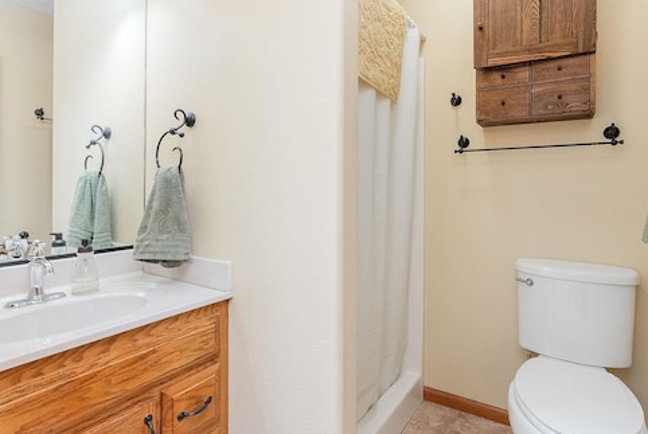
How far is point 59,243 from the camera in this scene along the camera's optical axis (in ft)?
4.43

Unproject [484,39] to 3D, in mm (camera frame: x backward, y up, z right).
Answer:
(-1603, 831, 753)

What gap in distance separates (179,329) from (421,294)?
4.35ft

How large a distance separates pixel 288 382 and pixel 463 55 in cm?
168

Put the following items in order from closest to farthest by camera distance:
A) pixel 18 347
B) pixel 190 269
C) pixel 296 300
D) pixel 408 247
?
pixel 18 347
pixel 296 300
pixel 190 269
pixel 408 247

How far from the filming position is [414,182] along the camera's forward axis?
198 centimetres

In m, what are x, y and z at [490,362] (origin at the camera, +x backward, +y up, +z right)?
(-1.84, -0.72, 0.84)

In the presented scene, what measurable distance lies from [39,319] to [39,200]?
1.44ft

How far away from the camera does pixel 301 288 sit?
1.13 m

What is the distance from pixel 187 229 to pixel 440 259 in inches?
50.8

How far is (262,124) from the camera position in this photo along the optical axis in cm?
117

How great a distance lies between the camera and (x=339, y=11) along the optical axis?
993mm

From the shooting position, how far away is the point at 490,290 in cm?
181

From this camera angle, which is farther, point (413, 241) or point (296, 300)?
point (413, 241)

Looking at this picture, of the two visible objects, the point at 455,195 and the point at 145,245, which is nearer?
the point at 145,245

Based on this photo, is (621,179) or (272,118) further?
(621,179)

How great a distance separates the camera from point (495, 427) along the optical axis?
1807 millimetres

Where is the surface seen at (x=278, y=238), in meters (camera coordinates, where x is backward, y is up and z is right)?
(-1.16, -0.06, -0.14)

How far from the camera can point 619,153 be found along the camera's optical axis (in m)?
1.47

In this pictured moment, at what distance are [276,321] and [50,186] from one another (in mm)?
962

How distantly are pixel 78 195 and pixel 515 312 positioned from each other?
1.94 metres

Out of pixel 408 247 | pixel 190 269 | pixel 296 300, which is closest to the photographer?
pixel 296 300

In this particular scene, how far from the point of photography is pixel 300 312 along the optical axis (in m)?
1.14
